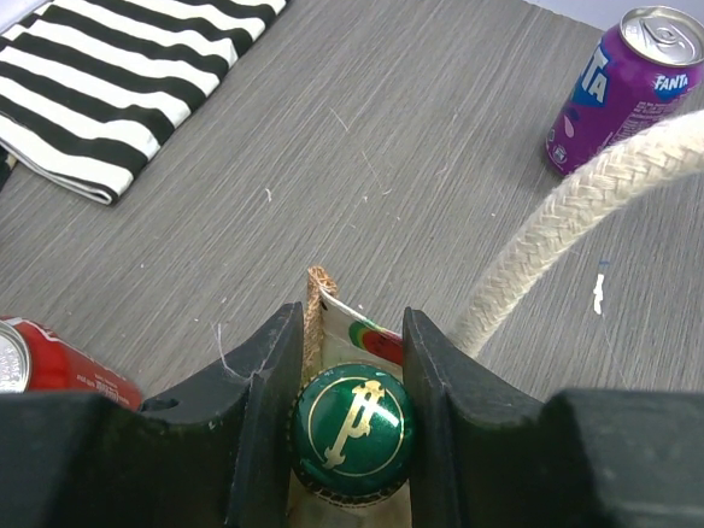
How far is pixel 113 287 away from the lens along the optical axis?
1.037ft

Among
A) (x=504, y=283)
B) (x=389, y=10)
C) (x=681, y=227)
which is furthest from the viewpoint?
(x=389, y=10)

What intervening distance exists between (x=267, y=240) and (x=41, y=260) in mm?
154

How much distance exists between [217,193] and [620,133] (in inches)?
11.13

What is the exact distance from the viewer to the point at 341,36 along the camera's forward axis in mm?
436

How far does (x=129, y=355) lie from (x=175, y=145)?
16.9cm

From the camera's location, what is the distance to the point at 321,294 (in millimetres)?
155

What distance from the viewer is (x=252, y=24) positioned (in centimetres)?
41.6

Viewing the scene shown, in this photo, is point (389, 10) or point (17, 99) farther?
point (389, 10)

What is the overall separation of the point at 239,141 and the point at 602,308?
29.5 centimetres

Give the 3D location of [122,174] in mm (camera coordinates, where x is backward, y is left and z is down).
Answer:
(-337, 164, -64)

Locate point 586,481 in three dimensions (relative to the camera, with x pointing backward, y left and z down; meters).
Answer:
(-0.037, -0.018, 0.017)

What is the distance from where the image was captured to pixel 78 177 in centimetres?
33.6

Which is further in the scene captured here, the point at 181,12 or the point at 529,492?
the point at 181,12

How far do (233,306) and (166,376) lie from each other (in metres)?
0.059

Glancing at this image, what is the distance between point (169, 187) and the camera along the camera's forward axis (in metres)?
0.354

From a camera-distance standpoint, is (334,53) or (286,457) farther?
(334,53)

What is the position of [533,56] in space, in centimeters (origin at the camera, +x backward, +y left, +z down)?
(-43.3, -16.8, -19.3)

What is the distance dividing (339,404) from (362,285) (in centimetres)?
22.7

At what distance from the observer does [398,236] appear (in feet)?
1.117

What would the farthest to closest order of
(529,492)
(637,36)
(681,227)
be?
(681,227) > (637,36) > (529,492)

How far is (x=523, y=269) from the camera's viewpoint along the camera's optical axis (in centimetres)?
9.9

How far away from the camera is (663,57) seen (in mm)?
270
